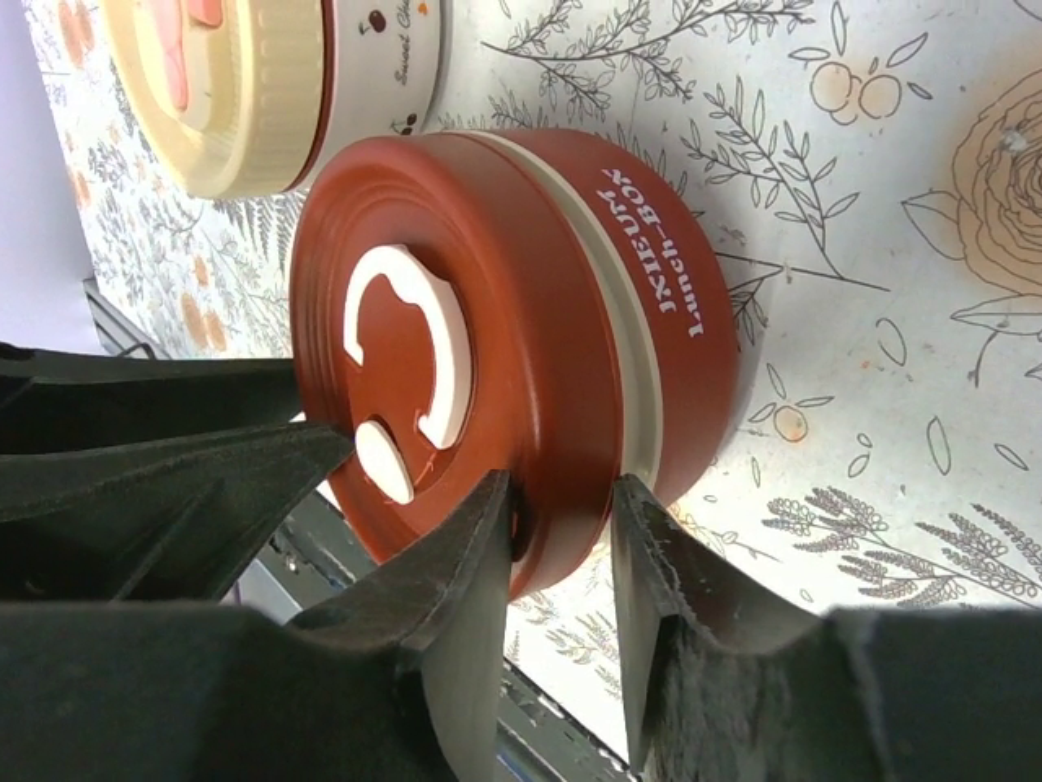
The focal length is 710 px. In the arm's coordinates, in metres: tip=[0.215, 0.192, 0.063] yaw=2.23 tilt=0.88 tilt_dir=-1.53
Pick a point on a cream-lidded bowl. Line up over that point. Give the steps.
Cream-lidded bowl: pixel (264, 82)
Where the gripper would land: (722, 403)
Offset right in the picture ≈ -0.107 m
Offset up in the picture ≈ 0.080 m
Picture right, in the arm's axes = (cos(yaw), sin(yaw)) = (cos(2.23), sin(2.23)) = (-0.612, 0.790)
Picture up, in the arm's axes = (-sin(yaw), cos(yaw)) = (-0.790, -0.612)
Move = offset right × picture right + offset up × picture up = -0.107 × (-0.612, 0.790) + 0.080 × (-0.790, -0.612) = (0.002, -0.133) m
Goal = tip + move = (0.215, 0.192) + (0.002, -0.133) = (0.217, 0.059) m
Length of the move = √(0.002² + (-0.133)²) = 0.133 m
Lined up before moving (within 0.02 m)? 0.133 ≥ 0.02, so no
